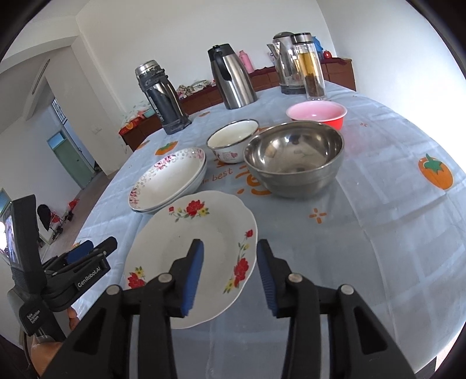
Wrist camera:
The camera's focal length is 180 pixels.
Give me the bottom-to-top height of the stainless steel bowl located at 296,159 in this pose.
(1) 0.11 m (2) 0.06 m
2
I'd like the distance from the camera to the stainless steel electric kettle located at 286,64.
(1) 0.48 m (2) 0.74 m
1
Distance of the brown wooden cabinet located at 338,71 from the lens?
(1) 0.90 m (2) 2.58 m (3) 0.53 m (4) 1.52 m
4
